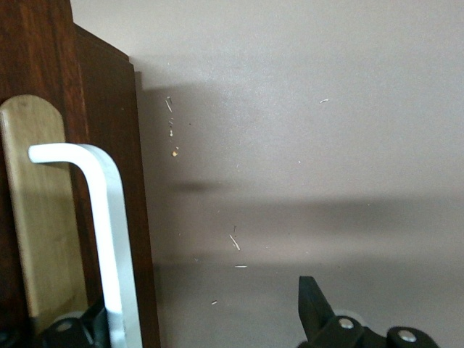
[request] What's the sideways correction so the jaws line up with the white handle seen at (98, 167)? (Unit: centimeters)
[reply] left by 4.1 cm
[request] depth from camera for the white handle seen at (98, 167)
(Unit: centimeters)
[reply] around 10.7 cm
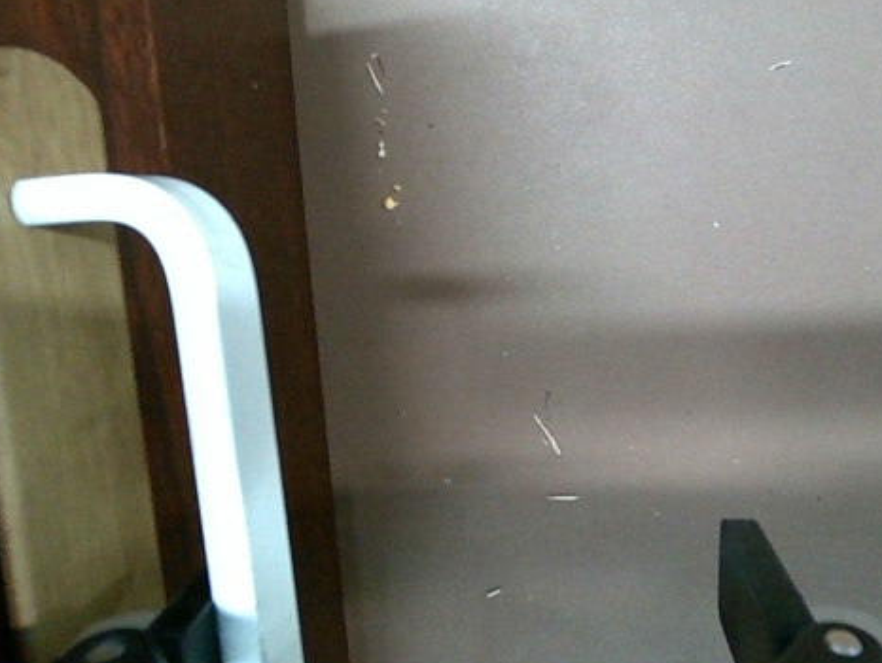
[request] What's the sideways correction so the jaws line up with the white handle seen at (194, 233)? (Unit: centimeters)
[reply] left by 4.2 cm
[request] depth from camera for the white handle seen at (194, 233)
(Unit: centimeters)
[reply] around 10.7 cm
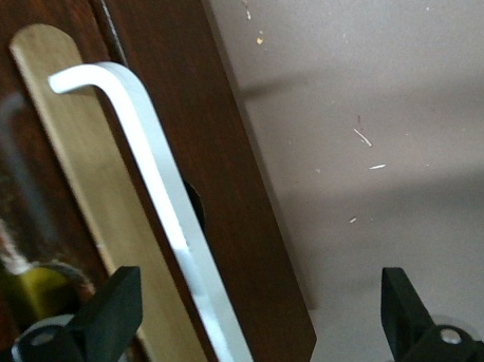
[request] What's the sideways correction so the jaws line up with the white handle seen at (121, 86)? (Unit: centimeters)
[reply] left by 5.1 cm
[request] depth from camera for the white handle seen at (121, 86)
(Unit: centimeters)
[reply] around 15.1 cm
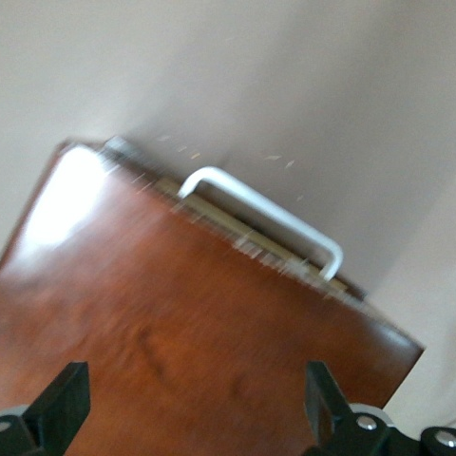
[request] depth from camera for the white bar handle seen at (212, 175)
(Unit: centimeters)
[reply] around 47.2 cm
